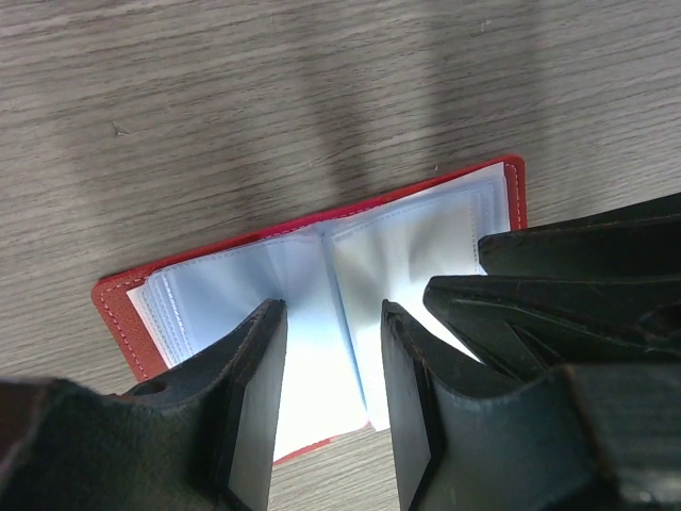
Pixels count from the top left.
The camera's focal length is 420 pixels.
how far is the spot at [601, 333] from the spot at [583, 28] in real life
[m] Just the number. 0.114
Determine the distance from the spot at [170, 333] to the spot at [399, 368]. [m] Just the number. 0.090
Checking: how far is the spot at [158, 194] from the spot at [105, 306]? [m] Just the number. 0.043
